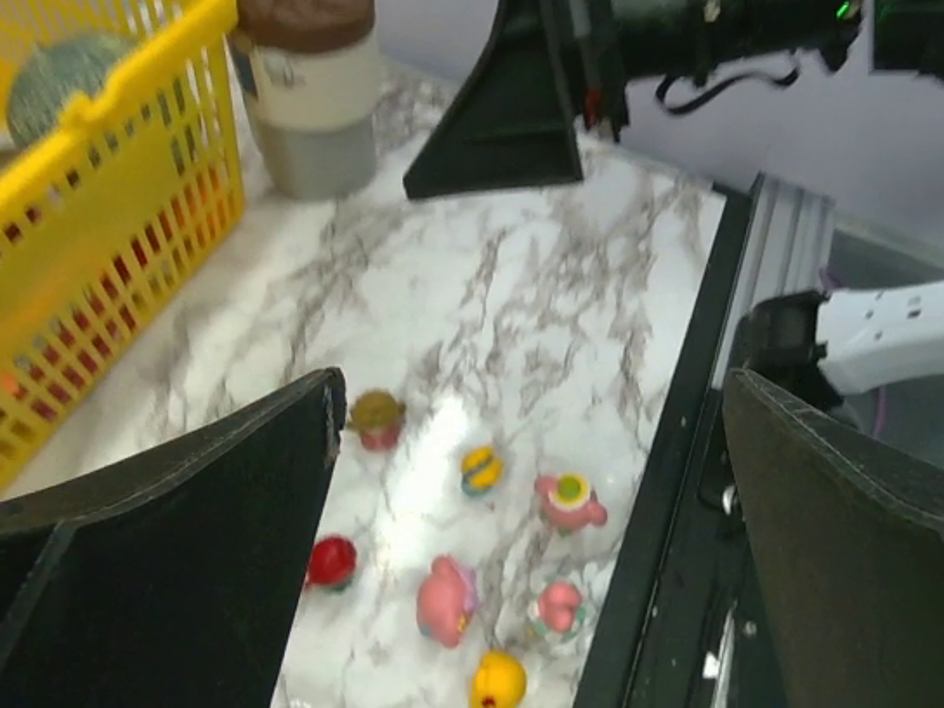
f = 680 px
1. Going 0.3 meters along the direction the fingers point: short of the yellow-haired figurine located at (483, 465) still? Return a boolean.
False
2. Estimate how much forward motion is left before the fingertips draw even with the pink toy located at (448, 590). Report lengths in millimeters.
Roughly 61 millimeters.
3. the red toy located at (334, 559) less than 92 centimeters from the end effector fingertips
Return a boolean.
True
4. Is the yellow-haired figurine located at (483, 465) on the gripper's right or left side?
Left.
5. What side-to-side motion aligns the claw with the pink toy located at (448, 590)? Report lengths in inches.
Left by 2.7 inches.
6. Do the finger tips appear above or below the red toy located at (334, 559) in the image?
Above.
